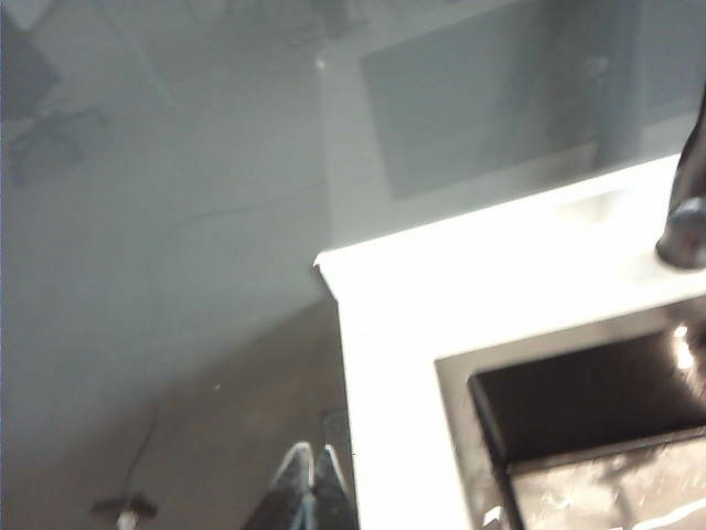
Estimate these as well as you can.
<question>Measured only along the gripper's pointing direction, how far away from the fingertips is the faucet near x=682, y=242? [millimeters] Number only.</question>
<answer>320</answer>
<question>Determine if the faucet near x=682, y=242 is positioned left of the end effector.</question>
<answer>no</answer>
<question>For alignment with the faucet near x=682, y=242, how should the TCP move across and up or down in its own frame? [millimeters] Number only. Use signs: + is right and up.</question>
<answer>[276, -109]</answer>
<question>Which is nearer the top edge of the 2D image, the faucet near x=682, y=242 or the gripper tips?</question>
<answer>the faucet near x=682, y=242</answer>
